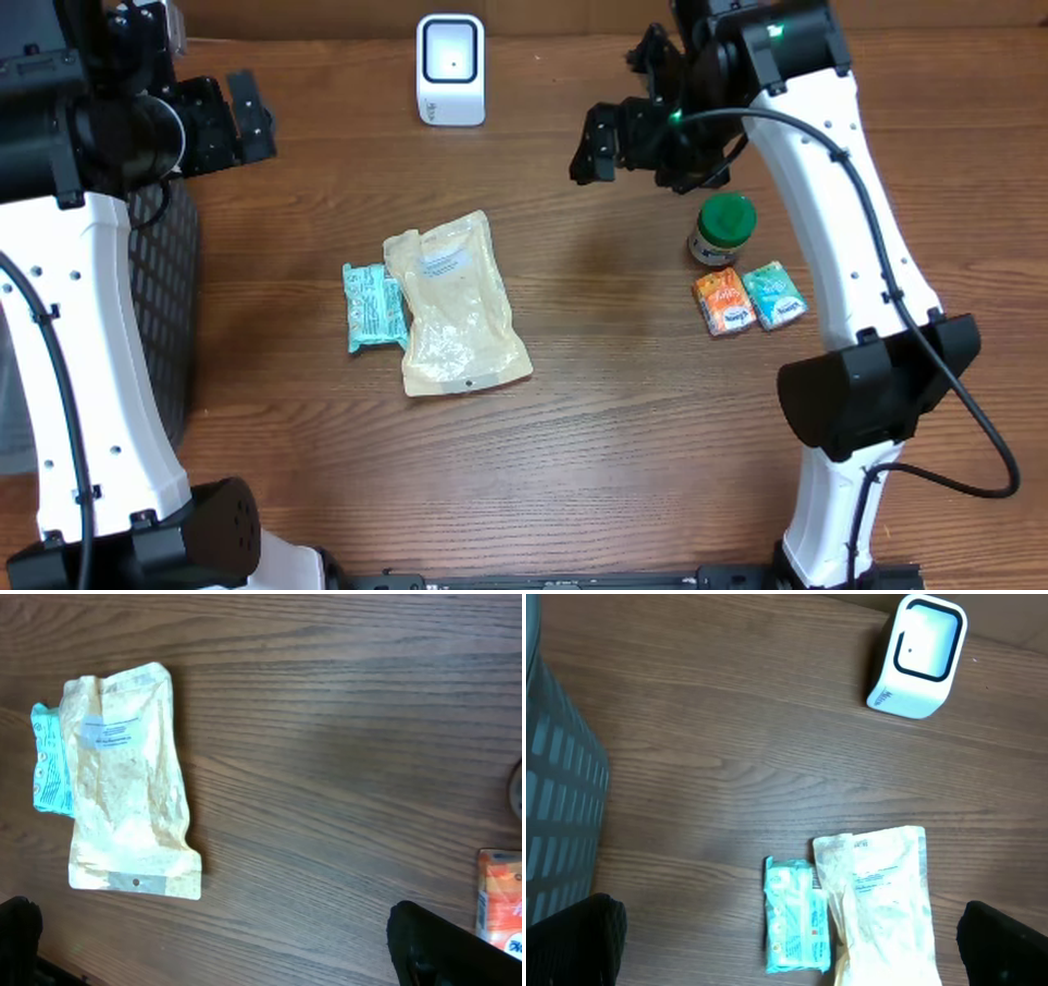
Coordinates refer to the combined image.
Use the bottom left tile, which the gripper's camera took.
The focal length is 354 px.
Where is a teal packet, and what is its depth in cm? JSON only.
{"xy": [50, 767], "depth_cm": 39.5}
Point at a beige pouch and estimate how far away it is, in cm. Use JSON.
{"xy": [128, 780], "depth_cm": 33.6}
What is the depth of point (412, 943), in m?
0.083
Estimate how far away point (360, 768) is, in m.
0.282
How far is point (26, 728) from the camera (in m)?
0.428
